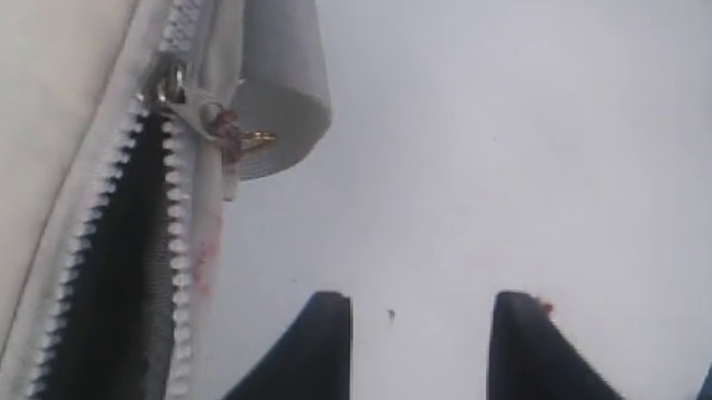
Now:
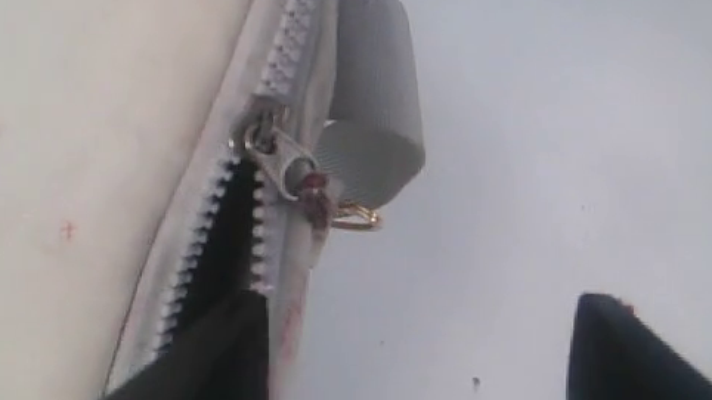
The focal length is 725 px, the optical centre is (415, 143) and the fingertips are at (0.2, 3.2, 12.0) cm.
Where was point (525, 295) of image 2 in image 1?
[438, 227]
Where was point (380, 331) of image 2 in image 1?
[292, 268]
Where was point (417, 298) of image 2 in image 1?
[329, 234]
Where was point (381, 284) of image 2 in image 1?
[292, 221]
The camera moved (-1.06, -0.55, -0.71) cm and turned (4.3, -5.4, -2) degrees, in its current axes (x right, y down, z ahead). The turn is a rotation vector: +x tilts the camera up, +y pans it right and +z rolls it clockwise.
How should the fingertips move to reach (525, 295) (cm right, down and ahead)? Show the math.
Same point in image 1: (438, 227)
Lens distortion: small
Corrected for the turn = (438, 227) rotated by (-4.3, 5.4, 2) degrees = (504, 286)
Shift in x = 504 - 525 = -21 px
Pixels from centre = 504 - 415 = 89 px
Depth = (focal length * move right - pixels from centre * move ahead) / shift = (725 * (-1.06) - 89 * (-0.71)) / (-21) = (-768.5 - (-63.19)) / (-21) = -705.31 / (-21) = 33.6 cm
Right of the camera = (x - centre x) * depth / focal length = (525 - 415) * 33.6 / 725 = 5.1 cm
Down from the camera = (y - centre y) * depth / focal length = (295 - 143) * 33.6 / 725 = 7.0 cm
From the fingertips = (right, down, depth) - fingertips = (5.1, 7.0, 33.6) - (0.2, 3.2, 12.0) = (4.9, 3.8, 21.6) cm
Would the fingertips close on that exact spot? no
